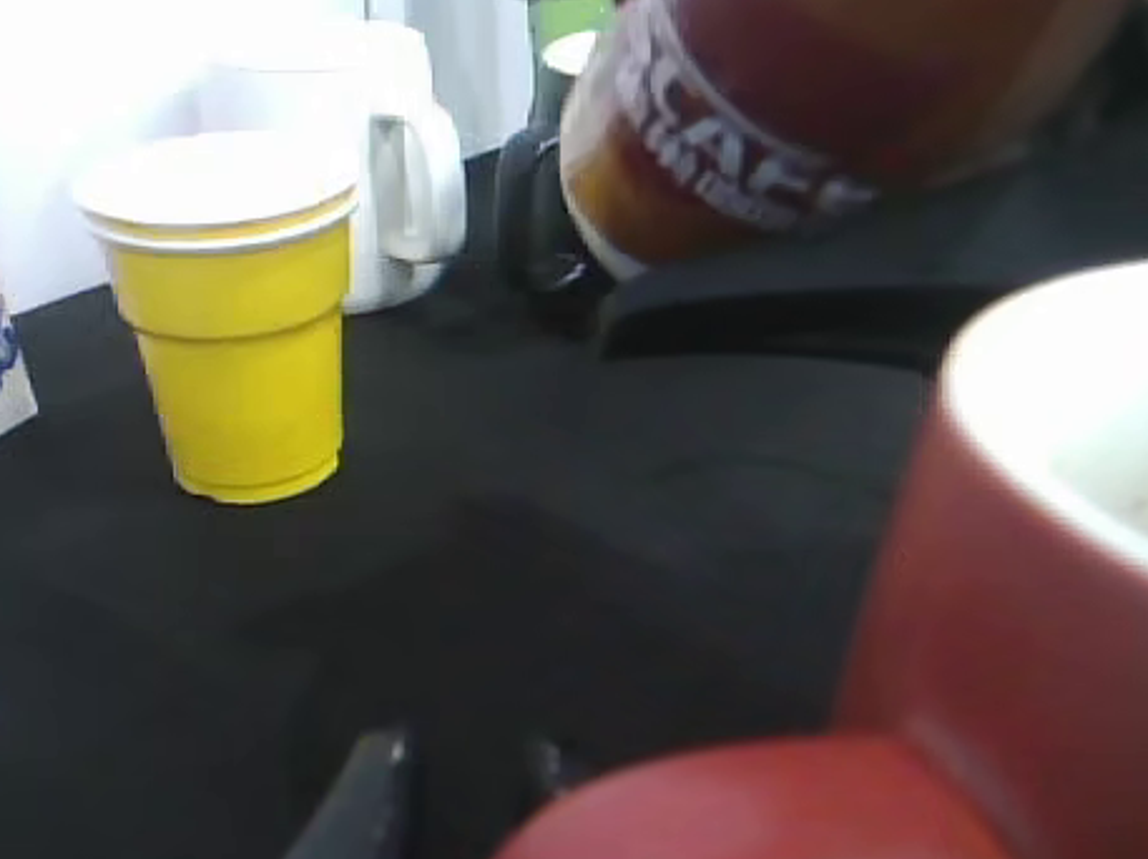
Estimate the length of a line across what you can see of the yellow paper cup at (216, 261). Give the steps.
True size ≈ 10.2 cm
Edges: (216, 134), (216, 498)
Apparent size = 498 − 134 = 364 px
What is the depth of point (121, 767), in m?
0.24
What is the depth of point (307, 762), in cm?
24.3
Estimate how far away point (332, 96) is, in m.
0.41
